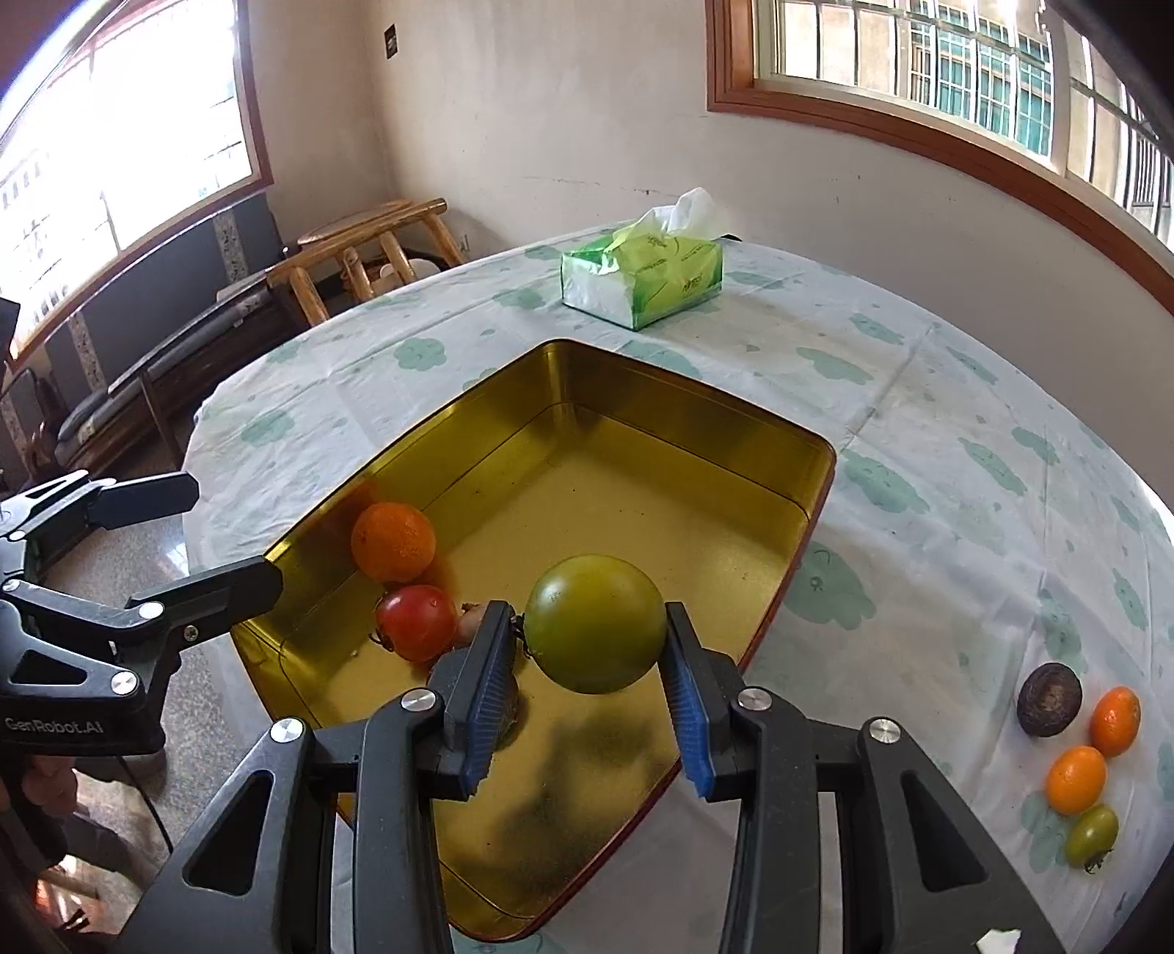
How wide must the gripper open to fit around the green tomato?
roughly 34 mm
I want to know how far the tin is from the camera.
Somewhere near 188 mm.
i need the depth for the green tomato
97 mm, roughly.
